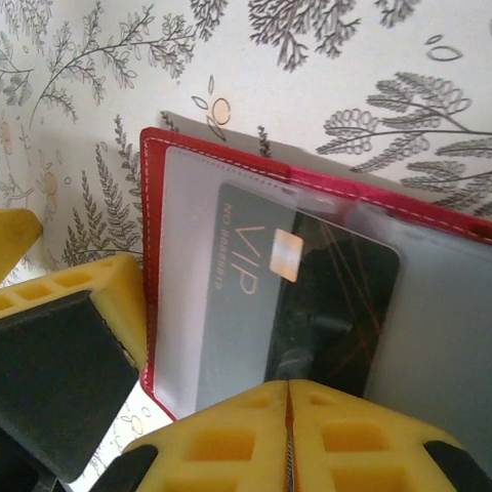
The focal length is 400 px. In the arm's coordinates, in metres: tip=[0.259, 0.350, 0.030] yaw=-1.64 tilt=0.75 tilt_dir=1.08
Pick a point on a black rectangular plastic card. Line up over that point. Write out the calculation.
Black rectangular plastic card: pixel (312, 297)
Going straight down, the gripper lands at: (311, 383)
Offset right in the image ≈ 0.000 m
Offset up in the image ≈ 0.022 m
Image right, in the arm's axes = (cos(yaw), sin(yaw)) = (cos(-1.64), sin(-1.64)) = (-0.069, -0.998)
Image up, in the arm's axes = (-sin(yaw), cos(yaw)) = (0.998, -0.069)
Move = offset right × image right + offset up × image up = 0.000 × (-0.069, -0.998) + 0.022 × (0.998, -0.069) = (0.022, -0.002) m
Goal = tip + move = (0.259, 0.350) + (0.022, -0.002) = (0.281, 0.348) m
Length of the move = √(0.022² + (-0.002)²) = 0.022 m
Lined up before the move (within 0.02 m)? 0.022 ≥ 0.02, so no
